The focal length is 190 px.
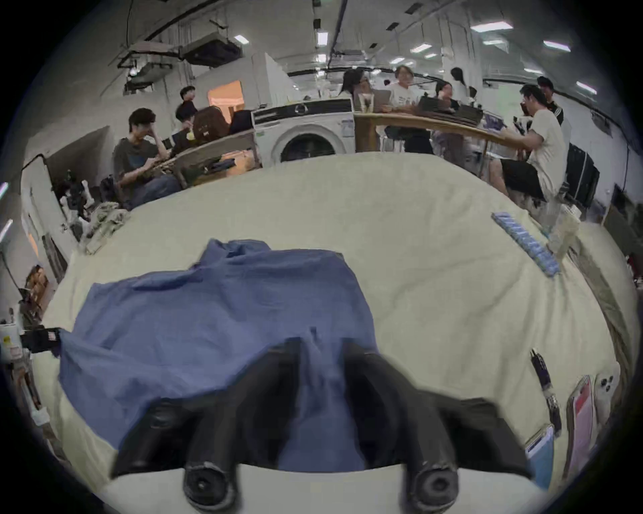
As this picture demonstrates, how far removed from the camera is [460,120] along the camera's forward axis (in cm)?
79.5

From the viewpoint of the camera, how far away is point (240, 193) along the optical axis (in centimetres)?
51.1

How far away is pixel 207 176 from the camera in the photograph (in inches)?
57.09

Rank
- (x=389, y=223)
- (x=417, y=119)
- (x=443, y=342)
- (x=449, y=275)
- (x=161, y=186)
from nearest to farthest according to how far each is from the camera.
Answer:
(x=443, y=342) → (x=449, y=275) → (x=389, y=223) → (x=417, y=119) → (x=161, y=186)

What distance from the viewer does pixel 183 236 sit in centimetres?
36.1

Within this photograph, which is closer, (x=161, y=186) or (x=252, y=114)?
(x=252, y=114)

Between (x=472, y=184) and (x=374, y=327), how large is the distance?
1.892ft

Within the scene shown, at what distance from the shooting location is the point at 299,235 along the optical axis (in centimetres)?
30.5

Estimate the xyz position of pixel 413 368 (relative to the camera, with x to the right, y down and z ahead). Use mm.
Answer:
(83, 100, 139)

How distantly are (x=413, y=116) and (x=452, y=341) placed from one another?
1.21 m

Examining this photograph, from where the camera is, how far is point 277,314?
0.522 feet

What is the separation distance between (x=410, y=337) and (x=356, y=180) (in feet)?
1.38

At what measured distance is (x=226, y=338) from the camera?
0.14 metres

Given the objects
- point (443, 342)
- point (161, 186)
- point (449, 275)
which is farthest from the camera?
point (161, 186)

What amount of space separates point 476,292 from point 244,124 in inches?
55.92

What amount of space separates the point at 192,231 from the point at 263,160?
2.852ft

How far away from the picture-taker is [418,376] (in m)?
0.13

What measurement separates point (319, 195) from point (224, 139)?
1.02 m

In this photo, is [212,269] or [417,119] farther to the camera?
[417,119]

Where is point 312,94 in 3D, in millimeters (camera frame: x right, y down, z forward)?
(-52, -934, 830)

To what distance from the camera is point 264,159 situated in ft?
3.42

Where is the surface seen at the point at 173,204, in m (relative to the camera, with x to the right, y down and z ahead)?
(-0.578, -0.208, 0.583)

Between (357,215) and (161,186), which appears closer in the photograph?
(357,215)
